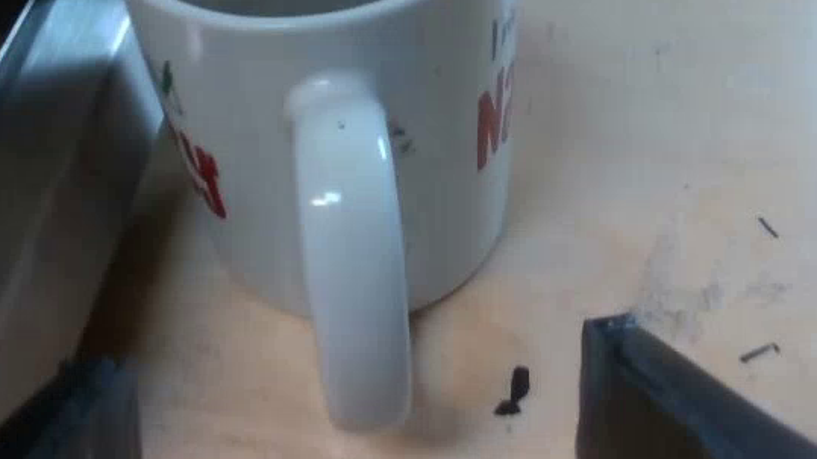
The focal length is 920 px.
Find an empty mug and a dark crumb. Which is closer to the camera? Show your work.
Empty mug: at (302, 0), depth ~ 23.9 cm
Dark crumb: at (517, 391), depth ~ 21.3 cm
Compare the depths: 21.3 < 23.9
Answer: dark crumb
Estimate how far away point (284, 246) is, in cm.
20.9
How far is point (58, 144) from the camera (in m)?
0.205
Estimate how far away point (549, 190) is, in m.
0.250
